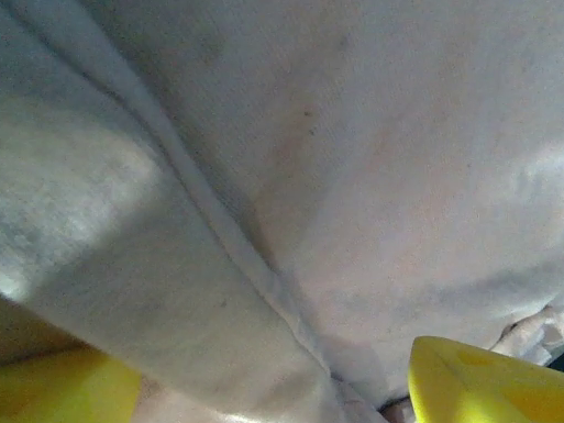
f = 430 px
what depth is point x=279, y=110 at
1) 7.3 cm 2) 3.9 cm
1)

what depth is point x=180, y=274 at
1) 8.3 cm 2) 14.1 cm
1)

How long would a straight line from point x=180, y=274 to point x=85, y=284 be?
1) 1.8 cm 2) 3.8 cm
1)

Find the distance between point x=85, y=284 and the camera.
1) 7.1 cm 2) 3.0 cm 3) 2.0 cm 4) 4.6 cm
1)

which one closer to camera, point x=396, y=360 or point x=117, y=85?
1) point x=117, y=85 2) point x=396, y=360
1)

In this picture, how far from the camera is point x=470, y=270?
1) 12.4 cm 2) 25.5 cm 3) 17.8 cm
3)

